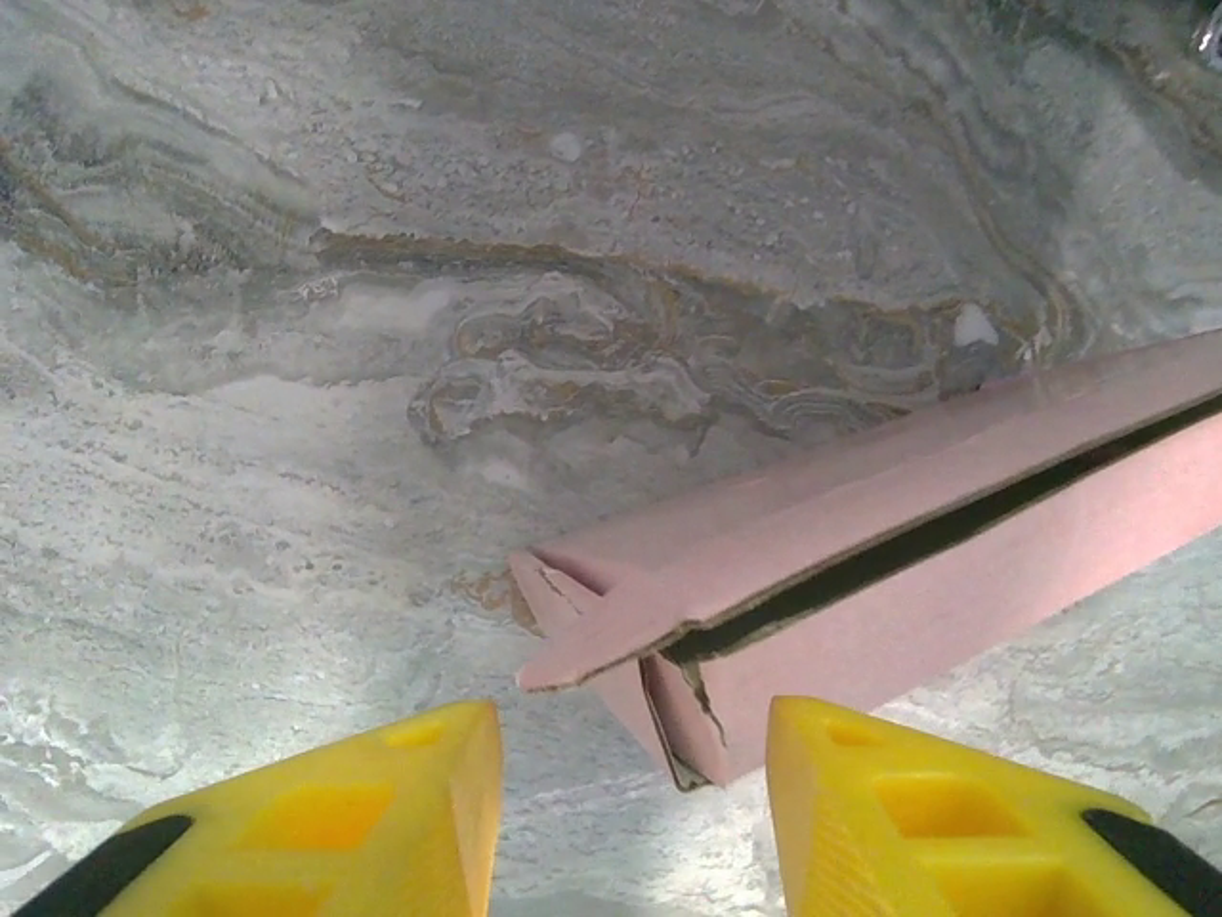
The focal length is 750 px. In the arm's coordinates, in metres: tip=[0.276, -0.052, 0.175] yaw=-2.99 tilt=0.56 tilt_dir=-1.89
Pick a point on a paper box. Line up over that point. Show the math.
Paper box: at (1096, 457)
Spot straight below the gripper: (497, 585)
Offset right in the image ~ 0.104 m
Offset up in the image ~ 0.038 m
Image right, in the arm's axes = (cos(yaw), sin(yaw)) = (cos(-2.99), sin(-2.99)) = (-0.989, -0.151)
Image up, in the arm's axes = (-sin(yaw), cos(yaw)) = (0.151, -0.989)
Move = offset right * image right + offset up * image up = 0.104 * (-0.989, -0.151) + 0.038 * (0.151, -0.989) = (-0.097, -0.053) m
New position = tip + move = (0.276, -0.052) + (-0.097, -0.053) = (0.179, -0.105) m
Length of the move = sqrt((-0.097)**2 + (-0.053)**2) = 0.111 m
Lined up before the move (within 0.02 m)? 0.111 >= 0.02, so no
